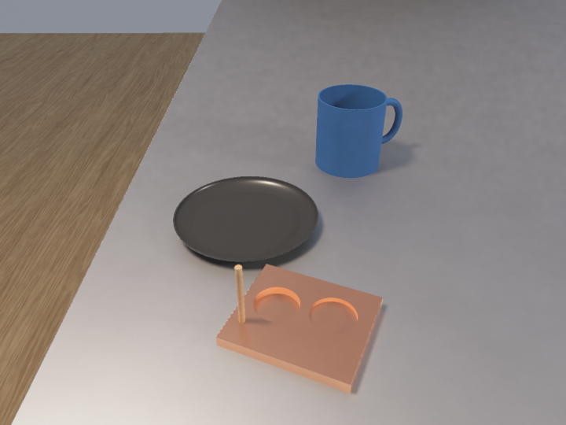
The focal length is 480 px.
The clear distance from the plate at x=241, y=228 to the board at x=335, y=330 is 0.6 cm.
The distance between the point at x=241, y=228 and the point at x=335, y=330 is 16.8 cm.
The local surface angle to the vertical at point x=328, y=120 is 0°.
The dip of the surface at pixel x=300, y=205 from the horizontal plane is 20°.
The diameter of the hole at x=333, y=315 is 4.1 cm.
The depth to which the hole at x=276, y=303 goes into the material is 0.8 cm.
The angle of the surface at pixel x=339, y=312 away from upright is 90°.
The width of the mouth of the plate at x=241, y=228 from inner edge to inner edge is 15.3 cm.
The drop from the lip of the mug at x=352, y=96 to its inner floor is 8.9 cm.
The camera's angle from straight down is 55°.
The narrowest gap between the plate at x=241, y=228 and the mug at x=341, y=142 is 6.7 cm.
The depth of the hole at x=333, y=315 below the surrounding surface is 0.4 cm.
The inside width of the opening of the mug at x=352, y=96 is 8.1 cm.
